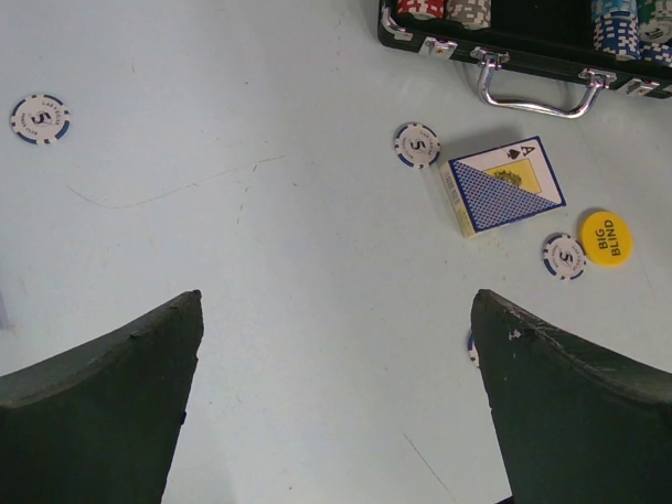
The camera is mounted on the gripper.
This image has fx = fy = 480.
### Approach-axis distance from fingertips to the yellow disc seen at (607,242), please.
about 7.4 inches

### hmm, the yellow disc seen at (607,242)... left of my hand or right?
right

